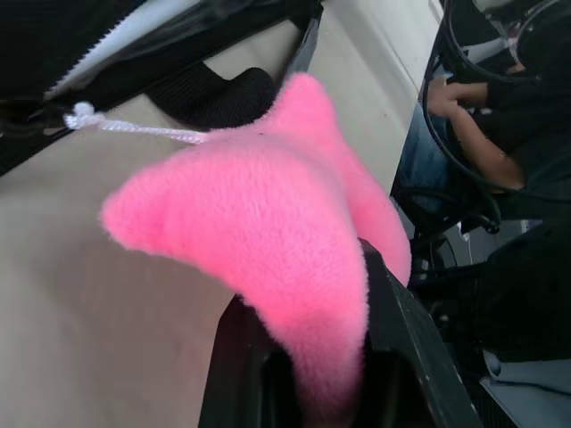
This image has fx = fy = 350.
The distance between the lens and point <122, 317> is 9.8 centimetres.
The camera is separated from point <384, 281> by 6.6 centimetres.
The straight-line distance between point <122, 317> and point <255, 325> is 5.7 centimetres.
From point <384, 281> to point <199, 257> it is 3.4 centimetres.
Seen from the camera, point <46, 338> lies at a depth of 8.6 centimetres.
